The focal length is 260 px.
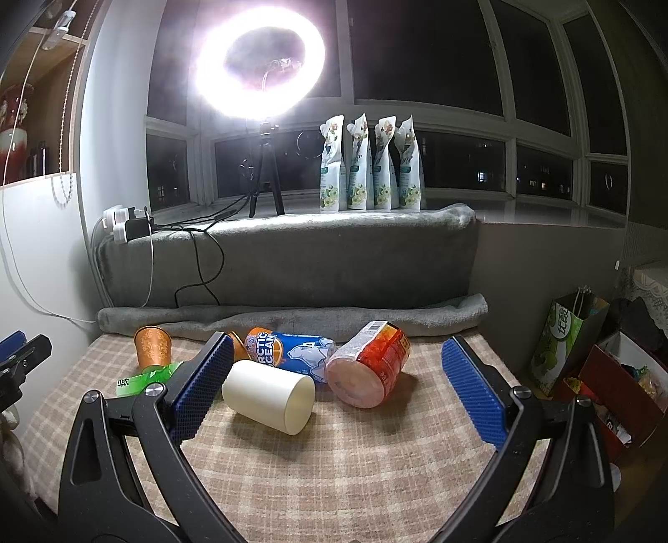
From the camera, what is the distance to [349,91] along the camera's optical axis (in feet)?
3.18

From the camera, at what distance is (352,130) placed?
1.791 feet

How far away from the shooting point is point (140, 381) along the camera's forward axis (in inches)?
9.27

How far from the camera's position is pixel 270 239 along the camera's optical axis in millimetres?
418

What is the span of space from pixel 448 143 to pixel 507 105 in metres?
0.47

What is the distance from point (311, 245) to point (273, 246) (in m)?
0.06

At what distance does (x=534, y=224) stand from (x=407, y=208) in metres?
0.30

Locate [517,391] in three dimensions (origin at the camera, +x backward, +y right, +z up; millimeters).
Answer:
(-64, 62, -43)

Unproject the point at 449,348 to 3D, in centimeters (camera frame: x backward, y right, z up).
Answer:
(-10.2, 5.0, -3.8)

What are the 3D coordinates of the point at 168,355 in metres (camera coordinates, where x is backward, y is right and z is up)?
(-0.323, -0.264, -0.143)

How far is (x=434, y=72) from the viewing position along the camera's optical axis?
95.3 centimetres

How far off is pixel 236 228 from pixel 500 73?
5.123 feet

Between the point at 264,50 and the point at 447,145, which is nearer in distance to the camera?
the point at 264,50

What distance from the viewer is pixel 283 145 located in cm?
108.6

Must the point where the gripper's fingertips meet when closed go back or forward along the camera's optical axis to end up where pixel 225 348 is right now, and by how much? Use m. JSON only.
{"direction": "back", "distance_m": 0.027}

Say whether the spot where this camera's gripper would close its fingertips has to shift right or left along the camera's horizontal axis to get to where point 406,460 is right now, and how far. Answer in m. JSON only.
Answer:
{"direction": "right", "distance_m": 0.073}

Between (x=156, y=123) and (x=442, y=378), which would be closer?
(x=442, y=378)

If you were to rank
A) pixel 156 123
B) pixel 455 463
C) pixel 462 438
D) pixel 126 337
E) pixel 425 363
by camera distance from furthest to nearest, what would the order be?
pixel 156 123 → pixel 126 337 → pixel 425 363 → pixel 462 438 → pixel 455 463

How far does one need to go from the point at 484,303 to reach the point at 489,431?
0.40 metres

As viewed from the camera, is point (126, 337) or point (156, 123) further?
point (156, 123)

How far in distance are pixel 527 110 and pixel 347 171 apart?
1313 mm

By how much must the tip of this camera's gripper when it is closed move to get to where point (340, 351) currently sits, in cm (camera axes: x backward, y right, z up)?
(-15.9, 0.3, -6.5)

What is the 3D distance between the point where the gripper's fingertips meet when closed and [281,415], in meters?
0.16

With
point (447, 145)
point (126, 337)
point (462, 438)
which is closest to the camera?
point (462, 438)

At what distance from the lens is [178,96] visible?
2.694 ft

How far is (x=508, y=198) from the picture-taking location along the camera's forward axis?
1139 mm

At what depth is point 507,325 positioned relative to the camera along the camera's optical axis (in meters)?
0.49
